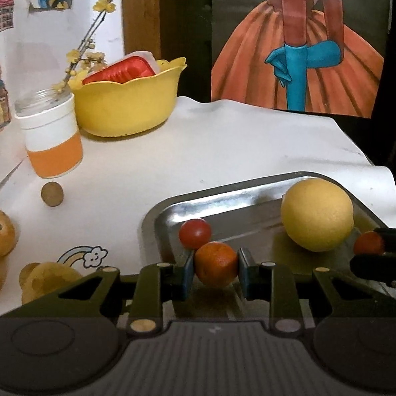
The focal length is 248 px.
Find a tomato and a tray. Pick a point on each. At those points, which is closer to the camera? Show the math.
Tomato: at (195, 233), depth ≈ 18.5 cm
Tray: at (247, 193), depth ≈ 23.7 cm
Comparison: 18.5 < 23.7
Closer to the camera: tomato
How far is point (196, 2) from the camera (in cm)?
52.8
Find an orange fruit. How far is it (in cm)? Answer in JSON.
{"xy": [216, 268], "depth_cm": 13.5}
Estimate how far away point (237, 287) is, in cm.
16.6
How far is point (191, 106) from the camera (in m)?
0.471
